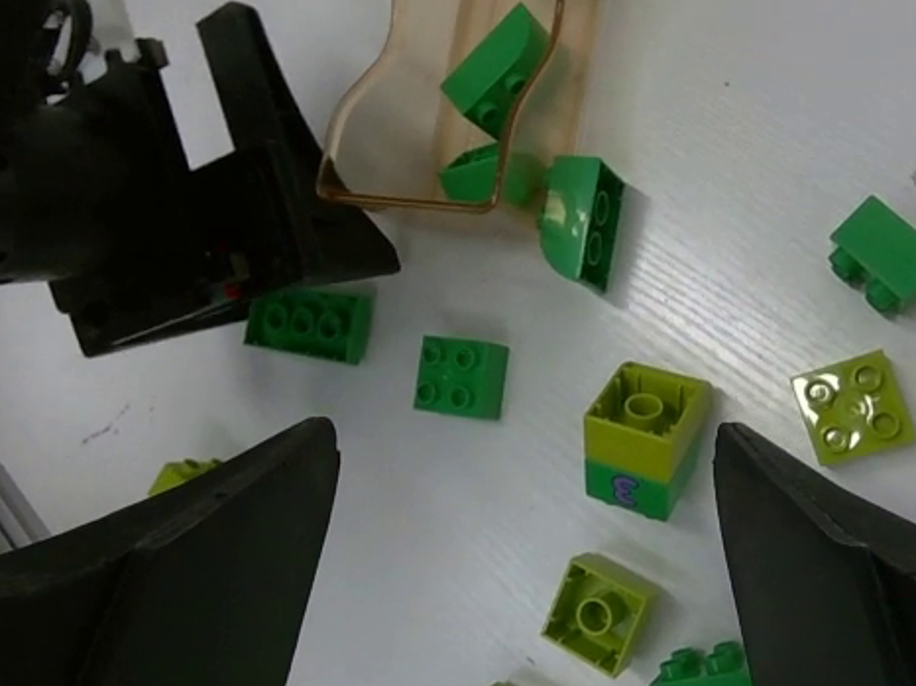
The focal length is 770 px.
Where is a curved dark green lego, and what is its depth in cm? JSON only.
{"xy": [319, 325], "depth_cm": 34.6}
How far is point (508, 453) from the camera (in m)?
0.32
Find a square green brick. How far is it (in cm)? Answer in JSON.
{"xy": [852, 400], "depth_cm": 25.5}
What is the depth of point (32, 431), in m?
0.44
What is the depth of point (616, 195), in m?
0.31
